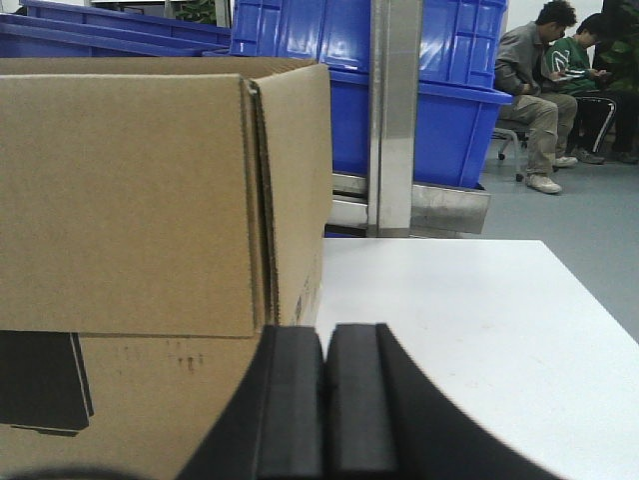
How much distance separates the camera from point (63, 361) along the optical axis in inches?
11.40

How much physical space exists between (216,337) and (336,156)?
55.8 cm

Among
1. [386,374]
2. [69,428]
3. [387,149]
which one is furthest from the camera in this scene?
[387,149]

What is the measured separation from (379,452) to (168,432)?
0.270 m

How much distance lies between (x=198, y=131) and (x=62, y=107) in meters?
0.065

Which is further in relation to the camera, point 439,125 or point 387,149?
point 439,125

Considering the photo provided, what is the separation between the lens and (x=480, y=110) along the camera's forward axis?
0.774 meters

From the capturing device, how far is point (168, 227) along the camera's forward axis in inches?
9.94

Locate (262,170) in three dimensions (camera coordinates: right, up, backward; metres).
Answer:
(-0.029, 0.027, -0.250)

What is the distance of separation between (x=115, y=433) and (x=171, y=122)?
0.201m

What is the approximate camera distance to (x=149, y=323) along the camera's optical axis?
274 mm

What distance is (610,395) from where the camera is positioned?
1.381 ft

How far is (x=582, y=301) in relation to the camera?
1.853 ft

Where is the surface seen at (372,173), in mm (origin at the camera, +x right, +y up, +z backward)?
(80, 76, -740)

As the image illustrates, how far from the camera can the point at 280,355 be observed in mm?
98

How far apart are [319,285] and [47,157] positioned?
32.4cm

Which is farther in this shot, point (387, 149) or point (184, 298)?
point (387, 149)

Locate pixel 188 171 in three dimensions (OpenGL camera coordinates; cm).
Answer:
(-6.4, 2.6, -24.2)

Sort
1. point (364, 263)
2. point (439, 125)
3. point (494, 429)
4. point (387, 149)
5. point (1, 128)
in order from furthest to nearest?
point (439, 125) → point (387, 149) → point (364, 263) → point (494, 429) → point (1, 128)

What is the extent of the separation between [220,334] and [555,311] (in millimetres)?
415

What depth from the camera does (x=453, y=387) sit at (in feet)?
1.407

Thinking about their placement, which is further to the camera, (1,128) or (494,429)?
(494,429)

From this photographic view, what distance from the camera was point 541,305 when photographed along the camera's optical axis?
0.556 m
